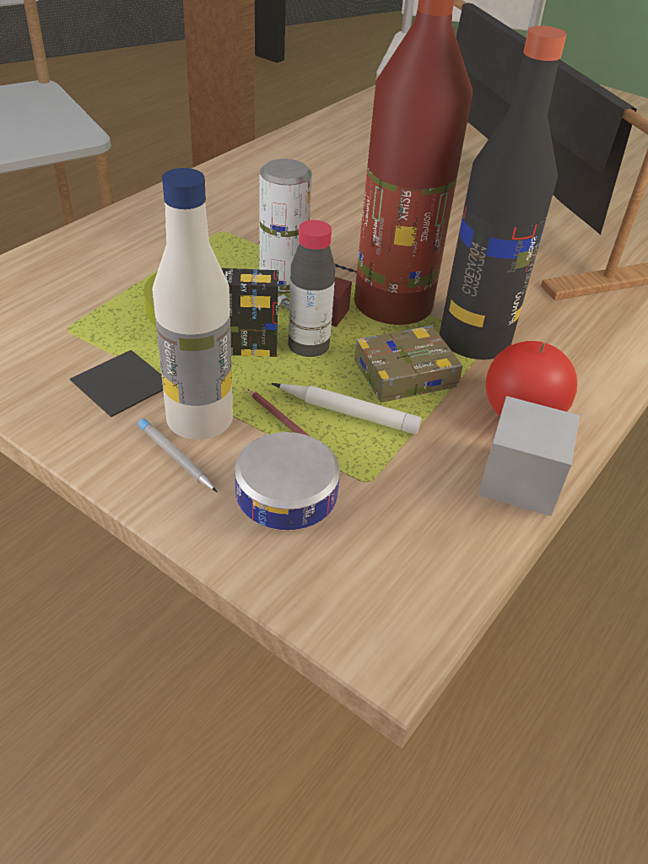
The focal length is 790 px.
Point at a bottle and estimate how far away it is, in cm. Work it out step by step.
Pixel: (192, 315)
Edge pixels: (155, 304), (229, 302)
Size in pixels = √((229 − 155)² + (304 − 302)²) = 74 px
Real size ≈ 5.7 cm
Depth = focal length × real size / size in pixels = 790 × 5.7 / 74 = 60.9 cm
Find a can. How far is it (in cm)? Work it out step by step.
Pixel: (282, 214)
Edge pixels: (283, 292), (286, 159)
Size in pixels = √((286 − 283)² + (292 − 159)²) = 133 px
Real size ≈ 13.9 cm
Depth = focal length × real size / size in pixels = 790 × 13.9 / 133 = 82.6 cm
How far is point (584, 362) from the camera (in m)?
0.814
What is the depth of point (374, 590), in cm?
59.4
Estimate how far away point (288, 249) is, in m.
0.830
